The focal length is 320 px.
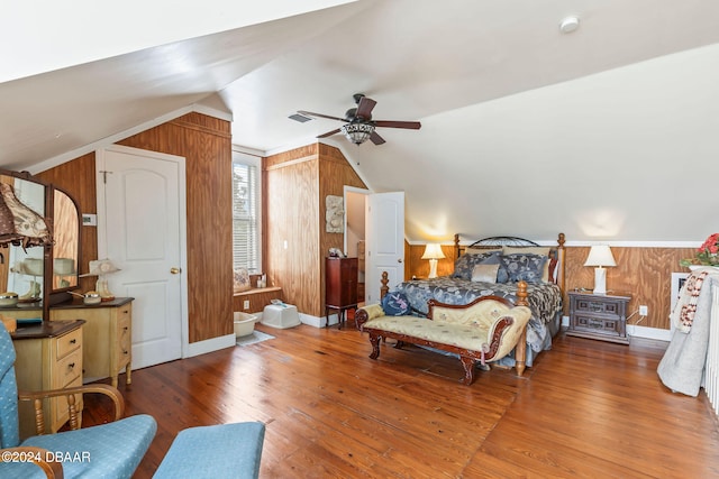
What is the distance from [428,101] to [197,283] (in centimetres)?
326

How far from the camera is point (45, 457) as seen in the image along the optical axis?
105cm

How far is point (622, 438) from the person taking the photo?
210cm

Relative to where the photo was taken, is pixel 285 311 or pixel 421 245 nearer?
pixel 285 311

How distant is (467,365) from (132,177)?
3.65 meters

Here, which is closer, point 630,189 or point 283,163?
point 630,189

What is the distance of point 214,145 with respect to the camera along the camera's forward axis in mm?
3750

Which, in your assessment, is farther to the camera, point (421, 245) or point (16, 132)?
point (421, 245)

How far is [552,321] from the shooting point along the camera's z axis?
163 inches

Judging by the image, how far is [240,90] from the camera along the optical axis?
3250 millimetres

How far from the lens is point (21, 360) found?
1.88m

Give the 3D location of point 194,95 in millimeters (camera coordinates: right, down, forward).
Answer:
(-1389, -1214, 2721)

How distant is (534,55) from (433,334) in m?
2.55

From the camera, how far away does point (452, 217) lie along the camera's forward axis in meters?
5.38

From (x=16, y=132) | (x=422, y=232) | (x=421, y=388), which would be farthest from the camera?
(x=422, y=232)

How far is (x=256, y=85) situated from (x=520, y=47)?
234 centimetres

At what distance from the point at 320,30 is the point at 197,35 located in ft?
3.26

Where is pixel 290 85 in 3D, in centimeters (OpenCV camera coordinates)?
(-67, -149, 312)

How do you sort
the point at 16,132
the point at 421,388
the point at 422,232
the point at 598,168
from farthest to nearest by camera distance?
the point at 422,232
the point at 598,168
the point at 421,388
the point at 16,132

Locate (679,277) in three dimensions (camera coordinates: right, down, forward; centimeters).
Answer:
(392, 47, 395)

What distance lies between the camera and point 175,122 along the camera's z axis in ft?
11.3

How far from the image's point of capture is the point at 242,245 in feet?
17.5

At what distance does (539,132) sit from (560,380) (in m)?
2.60
